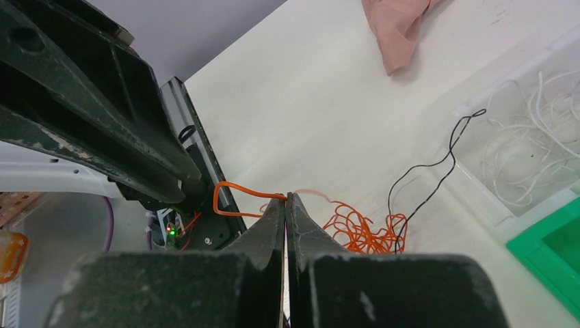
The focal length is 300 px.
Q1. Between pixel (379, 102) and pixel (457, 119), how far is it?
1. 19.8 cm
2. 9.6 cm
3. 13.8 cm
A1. 3. 13.8 cm

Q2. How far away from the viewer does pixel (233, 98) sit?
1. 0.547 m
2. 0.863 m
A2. 1. 0.547 m

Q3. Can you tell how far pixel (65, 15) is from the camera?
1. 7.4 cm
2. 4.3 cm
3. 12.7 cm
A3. 3. 12.7 cm

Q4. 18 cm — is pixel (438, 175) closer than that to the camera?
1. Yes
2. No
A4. 2. No

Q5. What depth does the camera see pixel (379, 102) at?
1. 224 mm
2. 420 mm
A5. 2. 420 mm

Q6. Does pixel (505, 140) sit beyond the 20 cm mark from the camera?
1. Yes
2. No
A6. 1. Yes

